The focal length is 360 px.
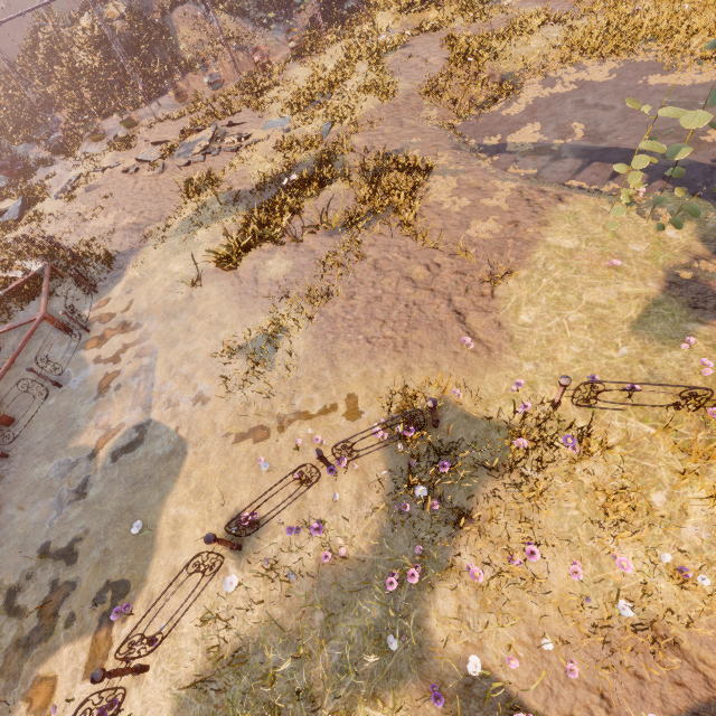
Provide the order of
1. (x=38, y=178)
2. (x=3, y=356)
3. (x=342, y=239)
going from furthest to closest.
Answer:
(x=38, y=178) > (x=3, y=356) > (x=342, y=239)

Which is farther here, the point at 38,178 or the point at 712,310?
the point at 38,178

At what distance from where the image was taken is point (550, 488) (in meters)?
5.39

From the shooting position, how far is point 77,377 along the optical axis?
9.90 meters

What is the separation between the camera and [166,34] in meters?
26.3

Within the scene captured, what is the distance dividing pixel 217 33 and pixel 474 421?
34.9 metres

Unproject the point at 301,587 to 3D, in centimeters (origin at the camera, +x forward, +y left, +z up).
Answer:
(555, 88, -357)

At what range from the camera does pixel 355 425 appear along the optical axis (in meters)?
6.83

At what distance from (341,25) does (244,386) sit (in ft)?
99.8

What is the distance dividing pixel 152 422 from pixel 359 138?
12298 mm

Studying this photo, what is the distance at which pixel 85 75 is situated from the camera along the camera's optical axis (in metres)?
26.7

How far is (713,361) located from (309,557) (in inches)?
287

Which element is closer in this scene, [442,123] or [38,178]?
[442,123]

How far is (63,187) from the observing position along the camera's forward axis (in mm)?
19875

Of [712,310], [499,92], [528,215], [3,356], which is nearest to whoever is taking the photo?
[712,310]

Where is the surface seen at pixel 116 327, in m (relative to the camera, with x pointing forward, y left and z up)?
(10.81, 7.28, 0.93)

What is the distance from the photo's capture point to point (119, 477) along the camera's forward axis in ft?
24.9

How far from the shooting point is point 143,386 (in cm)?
898

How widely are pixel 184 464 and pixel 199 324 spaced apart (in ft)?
13.2

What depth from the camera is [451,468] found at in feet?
18.8

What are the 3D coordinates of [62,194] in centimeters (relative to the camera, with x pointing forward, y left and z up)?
(1902, 1572, 871)

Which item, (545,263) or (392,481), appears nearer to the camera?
(392,481)

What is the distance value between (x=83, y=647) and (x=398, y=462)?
5941 mm
